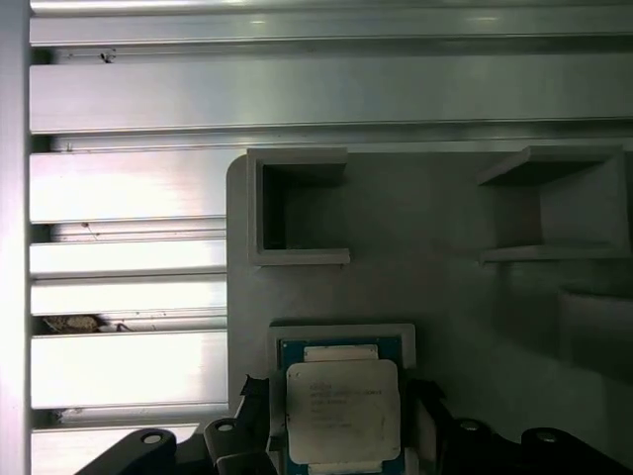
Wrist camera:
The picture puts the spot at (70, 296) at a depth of 17 cm.
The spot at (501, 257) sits 15 cm from the camera.
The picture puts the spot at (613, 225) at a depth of 13 cm.
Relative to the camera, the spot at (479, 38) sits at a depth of 18 cm.
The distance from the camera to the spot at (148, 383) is 17 cm.
